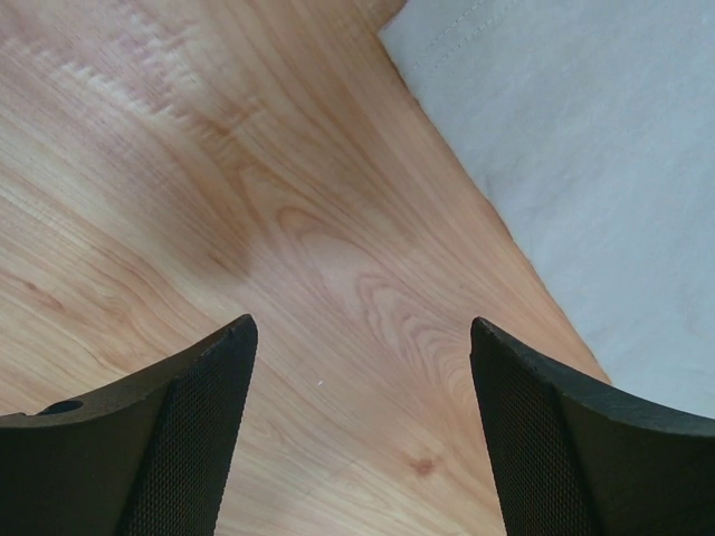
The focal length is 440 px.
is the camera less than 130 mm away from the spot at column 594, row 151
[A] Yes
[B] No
B
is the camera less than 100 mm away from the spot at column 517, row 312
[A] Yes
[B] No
B
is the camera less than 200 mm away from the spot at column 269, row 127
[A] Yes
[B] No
A
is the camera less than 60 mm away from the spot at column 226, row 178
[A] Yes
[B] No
B
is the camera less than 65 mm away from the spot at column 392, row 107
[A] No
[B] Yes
A
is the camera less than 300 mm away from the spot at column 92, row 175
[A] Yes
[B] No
A
